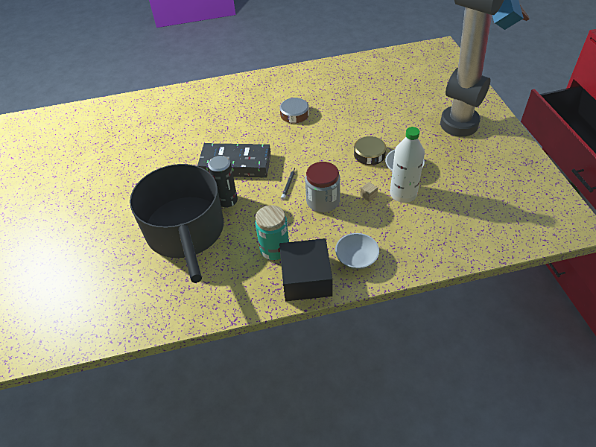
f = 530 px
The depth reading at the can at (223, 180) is 1.25 m.
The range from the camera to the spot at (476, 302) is 2.08 m.
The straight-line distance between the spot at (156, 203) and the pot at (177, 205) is 0.05 m.
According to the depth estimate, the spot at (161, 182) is 1.29 m from the camera.
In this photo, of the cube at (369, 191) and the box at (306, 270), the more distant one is the cube.
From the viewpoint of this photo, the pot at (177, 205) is 1.33 m away.
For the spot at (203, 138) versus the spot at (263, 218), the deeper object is the spot at (203, 138).
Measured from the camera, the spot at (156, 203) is 1.32 m away.
